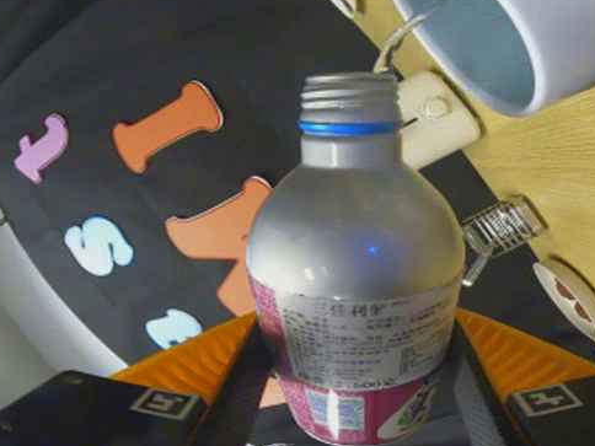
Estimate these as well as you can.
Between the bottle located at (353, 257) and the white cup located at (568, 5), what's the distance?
8.7 centimetres.
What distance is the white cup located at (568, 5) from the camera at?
6.2 centimetres.
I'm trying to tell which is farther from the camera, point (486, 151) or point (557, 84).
Point (486, 151).
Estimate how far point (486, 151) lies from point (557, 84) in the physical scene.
42.1 centimetres.
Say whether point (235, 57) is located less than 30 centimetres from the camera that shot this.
No.
